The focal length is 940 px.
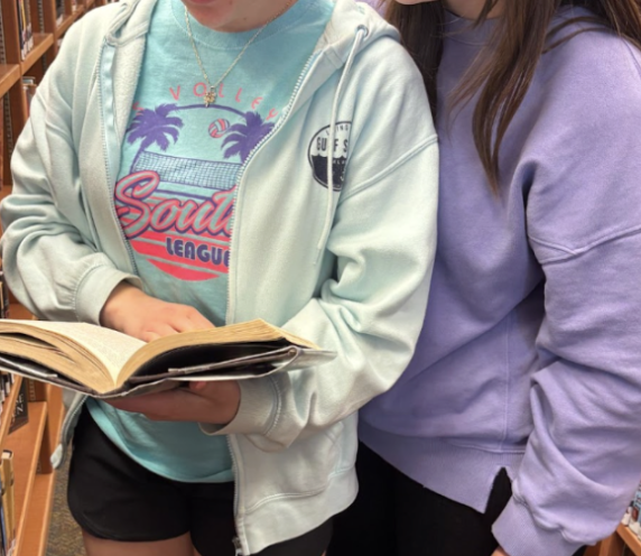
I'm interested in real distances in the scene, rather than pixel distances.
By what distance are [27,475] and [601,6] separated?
2354 mm

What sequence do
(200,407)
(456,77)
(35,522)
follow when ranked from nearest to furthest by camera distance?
(200,407)
(456,77)
(35,522)

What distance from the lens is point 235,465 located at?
1.15m

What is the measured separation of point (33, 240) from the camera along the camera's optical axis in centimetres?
122

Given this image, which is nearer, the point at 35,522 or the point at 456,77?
the point at 456,77

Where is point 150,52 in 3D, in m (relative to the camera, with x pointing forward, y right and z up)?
(1.18, -0.21, 0.28)

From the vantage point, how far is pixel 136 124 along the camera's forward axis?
116 centimetres

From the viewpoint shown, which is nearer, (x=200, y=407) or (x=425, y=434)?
(x=200, y=407)

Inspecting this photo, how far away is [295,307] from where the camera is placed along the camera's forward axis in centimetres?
112

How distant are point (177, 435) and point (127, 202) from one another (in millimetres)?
301

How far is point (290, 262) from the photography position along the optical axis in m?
1.10

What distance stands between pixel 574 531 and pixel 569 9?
63 centimetres

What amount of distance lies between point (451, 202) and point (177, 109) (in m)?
0.35

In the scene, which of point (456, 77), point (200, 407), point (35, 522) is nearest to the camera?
point (200, 407)

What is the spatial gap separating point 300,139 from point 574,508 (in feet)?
1.82

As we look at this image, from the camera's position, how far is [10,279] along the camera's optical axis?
1.23 metres

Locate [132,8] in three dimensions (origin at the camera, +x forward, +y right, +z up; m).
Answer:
(1.20, -0.23, 0.33)

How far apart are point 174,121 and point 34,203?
23 centimetres

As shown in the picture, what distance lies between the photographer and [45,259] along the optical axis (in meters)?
1.18

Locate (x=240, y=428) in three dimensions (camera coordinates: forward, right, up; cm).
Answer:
(104, -9, -17)

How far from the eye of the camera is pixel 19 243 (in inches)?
48.1

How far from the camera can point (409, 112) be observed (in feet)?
3.63

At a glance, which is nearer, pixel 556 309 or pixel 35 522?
pixel 556 309
